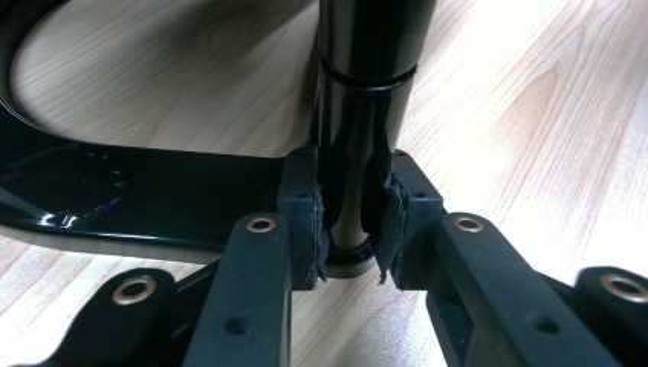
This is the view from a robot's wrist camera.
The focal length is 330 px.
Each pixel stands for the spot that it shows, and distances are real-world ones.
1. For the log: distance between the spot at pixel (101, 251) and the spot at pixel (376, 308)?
approx 8.9 cm
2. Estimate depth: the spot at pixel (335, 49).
6.0 cm, roughly.
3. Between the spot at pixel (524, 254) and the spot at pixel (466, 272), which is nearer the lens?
The spot at pixel (466, 272) is closer to the camera.
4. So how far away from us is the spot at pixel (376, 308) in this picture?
The depth is 10.7 cm.
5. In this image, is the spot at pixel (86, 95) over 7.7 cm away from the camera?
yes
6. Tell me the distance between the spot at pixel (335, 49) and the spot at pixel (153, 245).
They're about 8.0 cm apart.
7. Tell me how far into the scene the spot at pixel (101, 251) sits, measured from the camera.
Estimated at 10.2 cm.
